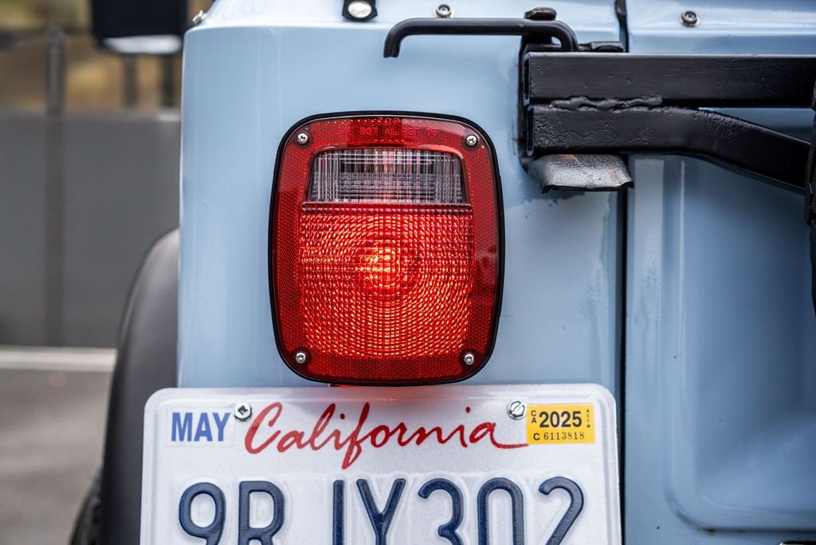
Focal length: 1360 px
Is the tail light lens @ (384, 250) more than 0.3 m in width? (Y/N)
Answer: N
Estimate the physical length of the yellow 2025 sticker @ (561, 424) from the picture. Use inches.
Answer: close to 1.7 in
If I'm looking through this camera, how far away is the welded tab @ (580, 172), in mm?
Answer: Approximately 875 mm.
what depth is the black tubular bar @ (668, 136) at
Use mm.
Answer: 896 mm from the camera.
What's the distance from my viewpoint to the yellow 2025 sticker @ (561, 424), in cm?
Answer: 89.6 cm from the camera.
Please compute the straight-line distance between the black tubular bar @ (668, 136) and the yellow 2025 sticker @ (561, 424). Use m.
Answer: Approximately 0.202 m.
